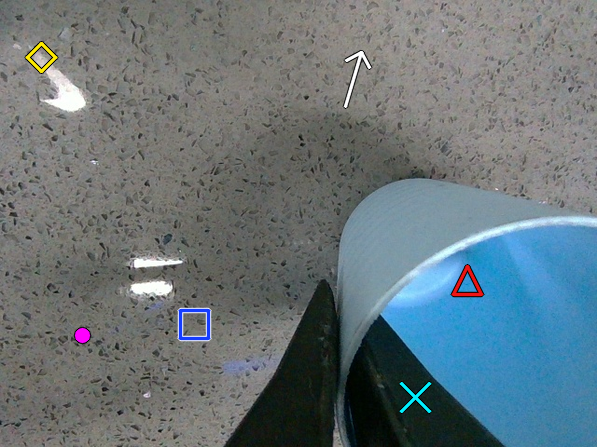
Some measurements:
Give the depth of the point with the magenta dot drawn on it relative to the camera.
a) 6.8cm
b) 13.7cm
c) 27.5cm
b) 13.7cm
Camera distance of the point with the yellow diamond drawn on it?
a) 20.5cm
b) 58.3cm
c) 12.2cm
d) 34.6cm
c) 12.2cm
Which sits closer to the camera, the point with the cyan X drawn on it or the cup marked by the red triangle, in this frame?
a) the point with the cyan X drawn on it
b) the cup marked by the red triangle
a) the point with the cyan X drawn on it
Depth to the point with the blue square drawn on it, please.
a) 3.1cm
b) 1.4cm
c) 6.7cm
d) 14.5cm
d) 14.5cm
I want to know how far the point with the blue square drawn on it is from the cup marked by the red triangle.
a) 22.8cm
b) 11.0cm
b) 11.0cm
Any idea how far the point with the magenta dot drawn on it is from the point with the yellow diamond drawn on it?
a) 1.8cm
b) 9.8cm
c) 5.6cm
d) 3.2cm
b) 9.8cm
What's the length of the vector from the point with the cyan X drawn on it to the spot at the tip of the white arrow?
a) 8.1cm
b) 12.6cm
b) 12.6cm
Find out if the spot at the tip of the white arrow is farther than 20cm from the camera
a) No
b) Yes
a) No
